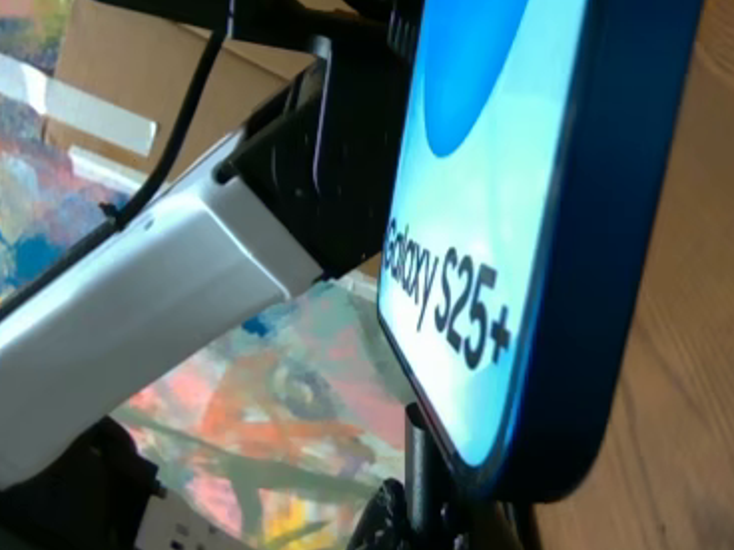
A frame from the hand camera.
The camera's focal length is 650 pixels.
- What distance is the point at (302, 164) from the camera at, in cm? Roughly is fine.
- It's roughly 22 cm from the lens.
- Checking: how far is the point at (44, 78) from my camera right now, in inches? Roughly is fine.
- The camera is 34 in from the point at (44, 78).
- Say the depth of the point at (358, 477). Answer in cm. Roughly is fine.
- About 120 cm from the camera.
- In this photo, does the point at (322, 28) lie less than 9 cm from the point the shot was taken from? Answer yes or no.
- no
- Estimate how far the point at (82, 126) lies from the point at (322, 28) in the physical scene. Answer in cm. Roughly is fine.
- Around 78 cm, point to point.
